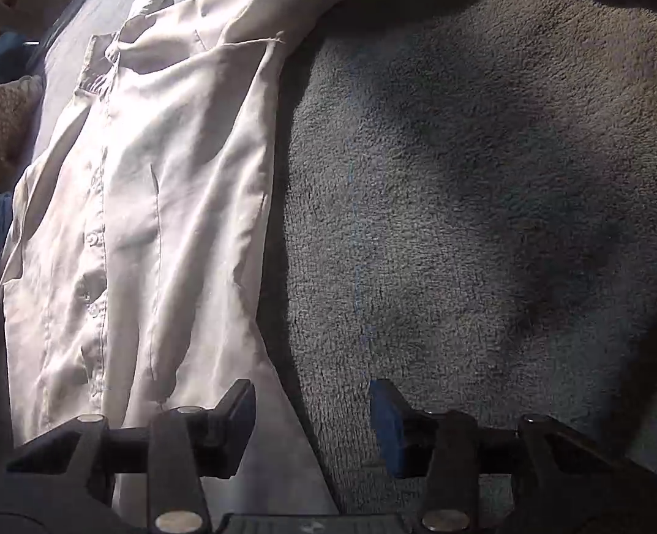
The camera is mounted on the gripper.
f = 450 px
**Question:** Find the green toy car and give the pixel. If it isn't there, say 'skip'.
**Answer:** skip

**Question:** Is pixel (302, 430) more in the foreground than the grey blanket located at (532, 204)? Write 1 for yes and 0 for no. If it isn't there, say 'skip'.
**Answer:** 0

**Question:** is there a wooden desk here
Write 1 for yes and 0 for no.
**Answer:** 0

**Question:** which one closer to camera, pixel (77, 24) or pixel (292, 345)? Reply in plain English.
**Answer:** In the comparison between pixel (77, 24) and pixel (292, 345), the closer to the camera is pixel (292, 345).

